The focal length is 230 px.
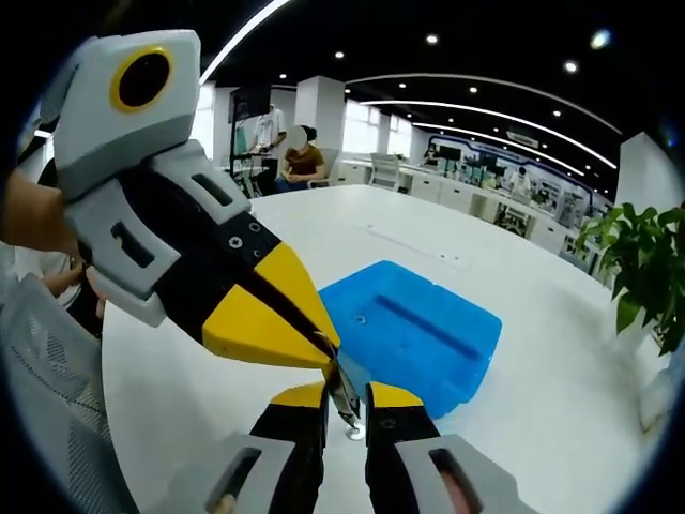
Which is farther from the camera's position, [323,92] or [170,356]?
[323,92]

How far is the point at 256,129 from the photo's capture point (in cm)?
222.2

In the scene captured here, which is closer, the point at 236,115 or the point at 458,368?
the point at 458,368

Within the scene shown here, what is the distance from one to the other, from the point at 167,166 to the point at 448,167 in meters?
4.91

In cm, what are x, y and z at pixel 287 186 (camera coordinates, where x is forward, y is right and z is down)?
(205.0, -56.6, -81.6)

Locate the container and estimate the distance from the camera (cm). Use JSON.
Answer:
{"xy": [417, 332], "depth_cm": 25.9}

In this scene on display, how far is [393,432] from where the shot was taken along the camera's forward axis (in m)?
0.06

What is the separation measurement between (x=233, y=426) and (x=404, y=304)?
0.792 ft

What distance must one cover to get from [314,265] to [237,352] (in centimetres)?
32.3

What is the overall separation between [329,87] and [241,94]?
2.85 metres

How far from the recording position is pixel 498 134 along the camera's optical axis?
4.09 metres

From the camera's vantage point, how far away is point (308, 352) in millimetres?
82

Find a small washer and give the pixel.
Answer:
(361, 318)

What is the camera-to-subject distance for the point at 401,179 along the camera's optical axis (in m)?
2.90

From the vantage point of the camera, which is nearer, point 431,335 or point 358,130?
point 431,335

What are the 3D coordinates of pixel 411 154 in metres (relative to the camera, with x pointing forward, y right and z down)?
(5.441, 1.807, -3.175)

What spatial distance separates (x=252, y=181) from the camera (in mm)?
2019

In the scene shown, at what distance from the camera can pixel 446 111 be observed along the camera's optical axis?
13.561 ft

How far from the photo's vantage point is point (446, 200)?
244.4 cm
